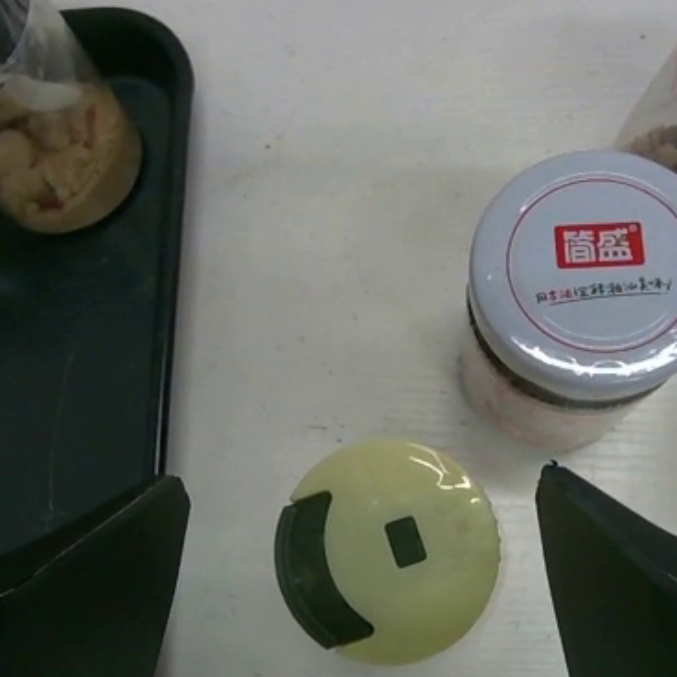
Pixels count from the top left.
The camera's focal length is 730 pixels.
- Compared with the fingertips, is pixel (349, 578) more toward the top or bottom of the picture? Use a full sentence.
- Pixel (349, 578) is closer to the bottom edge than the fingertips.
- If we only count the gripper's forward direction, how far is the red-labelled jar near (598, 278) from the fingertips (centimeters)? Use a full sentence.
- Counting only the direction the gripper points, the red-labelled jar near (598, 278) is ahead of the jaw tips by 4.9 cm.
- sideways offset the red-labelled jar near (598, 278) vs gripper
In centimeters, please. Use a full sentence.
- The arm's lateral step to align the jaws with the red-labelled jar near (598, 278) is 5.6 cm to the right.
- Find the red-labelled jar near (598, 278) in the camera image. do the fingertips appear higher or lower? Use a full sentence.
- The fingertips are lower in the camera image.
